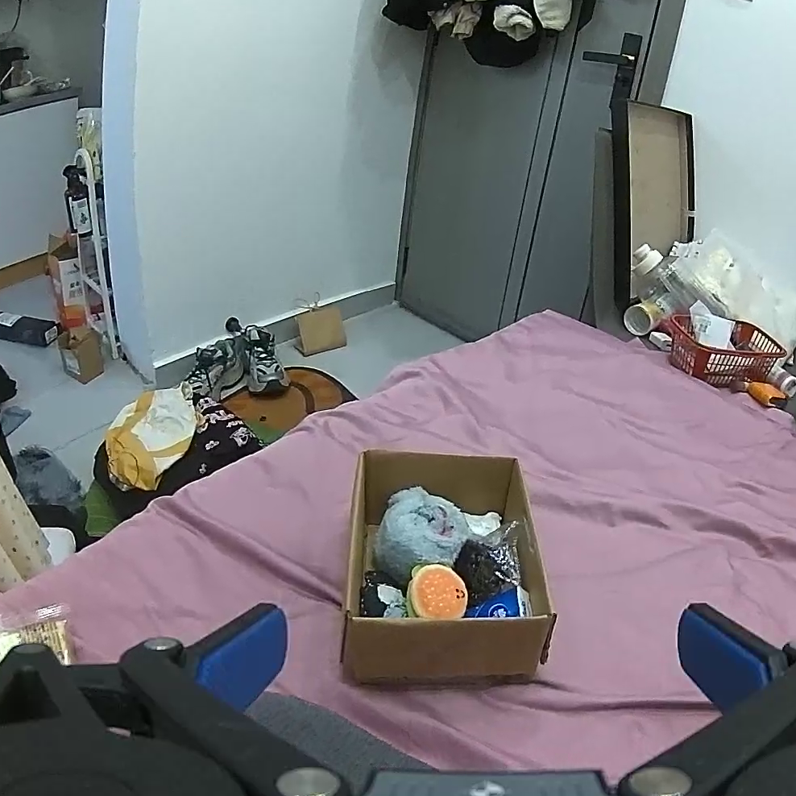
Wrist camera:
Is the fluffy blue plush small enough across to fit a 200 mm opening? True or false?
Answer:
true
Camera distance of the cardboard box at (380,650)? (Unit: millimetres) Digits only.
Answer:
410
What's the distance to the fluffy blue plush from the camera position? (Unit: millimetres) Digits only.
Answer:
501
